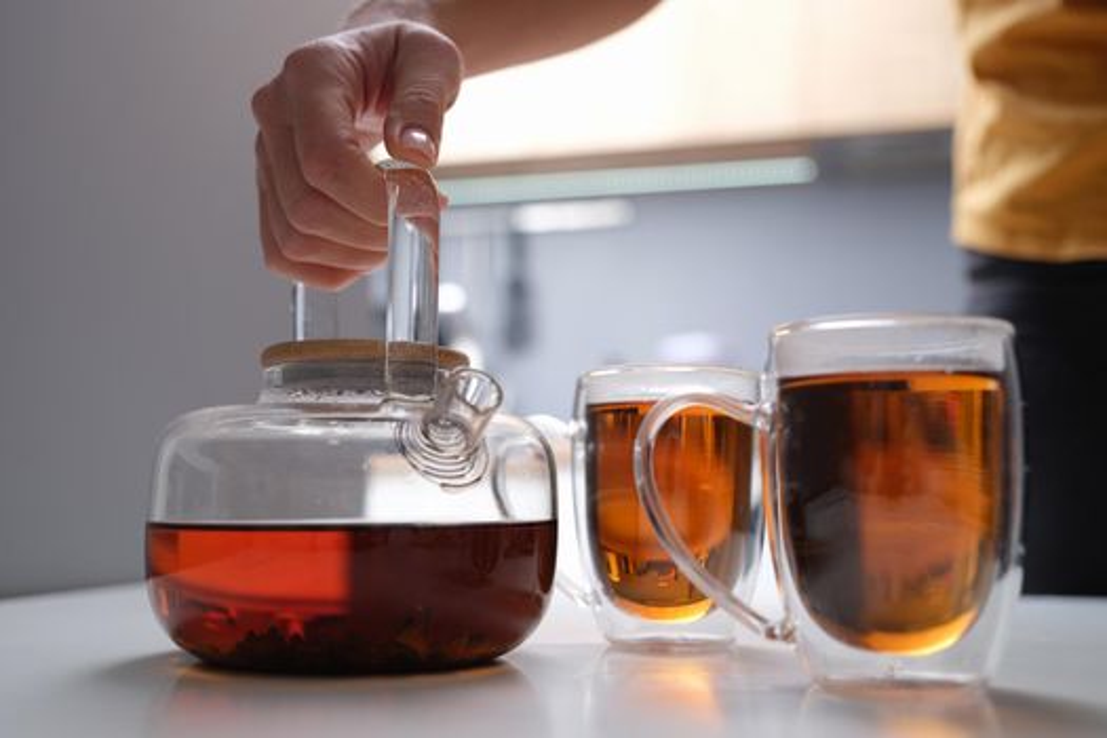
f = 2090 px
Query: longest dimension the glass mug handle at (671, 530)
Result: 0.084 metres
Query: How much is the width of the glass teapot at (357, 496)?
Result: 0.136 metres
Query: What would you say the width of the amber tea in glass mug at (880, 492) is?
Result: 0.114 metres
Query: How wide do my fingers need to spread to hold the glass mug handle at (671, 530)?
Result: 0.043 metres
